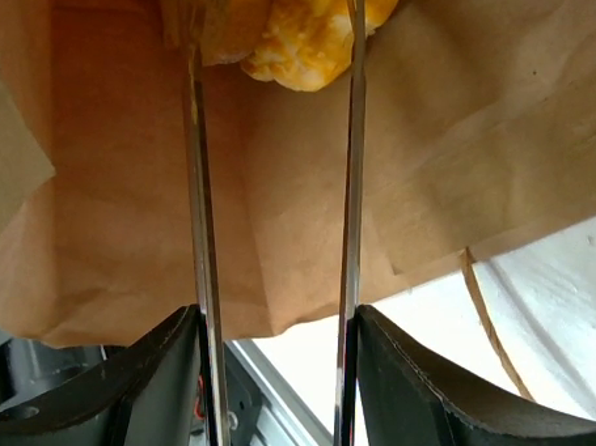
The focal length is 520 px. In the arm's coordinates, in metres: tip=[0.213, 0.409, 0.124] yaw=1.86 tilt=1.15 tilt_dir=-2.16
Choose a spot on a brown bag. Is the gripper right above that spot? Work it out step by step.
Brown bag: at (528, 66)
Spot straight below the gripper: (496, 260)
Error right in the image ≈ 0.011 m
Error up in the image ≈ 0.076 m
Image right, in the arm's axes = (cos(yaw), sin(yaw)) = (cos(1.86), sin(1.86)) = (-0.285, 0.958)
Image up, in the arm's axes = (-sin(yaw), cos(yaw)) = (-0.958, -0.285)
Move = error right * image right + error up * image up = 0.011 * (-0.285, 0.958) + 0.076 * (-0.958, -0.285) = (-0.076, -0.011) m
Target = tip + move = (0.213, 0.409) + (-0.076, -0.011) = (0.137, 0.398) m
Distance to move = sqrt((-0.076)^2 + (-0.011)^2) = 0.077 m
Lined up (within 0.02 m)? 0.077 >= 0.02, so no
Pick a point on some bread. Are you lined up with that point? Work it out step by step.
Bread: at (301, 52)
Spot straight below the gripper: (496, 260)
Error right in the image ≈ -0.088 m
Error up in the image ≈ 0.095 m
Image right, in the arm's axes = (cos(yaw), sin(yaw)) = (cos(1.86), sin(1.86)) = (-0.285, 0.958)
Image up, in the arm's axes = (-sin(yaw), cos(yaw)) = (-0.958, -0.285)
Move = error right * image right + error up * image up = -0.088 * (-0.285, 0.958) + 0.095 * (-0.958, -0.285) = (-0.066, -0.111) m
Target = tip + move = (0.213, 0.409) + (-0.066, -0.111) = (0.147, 0.298) m
Distance to move = sqrt((-0.066)^2 + (-0.111)^2) = 0.129 m
Lined up (within 0.02 m)? 0.129 >= 0.02, so no
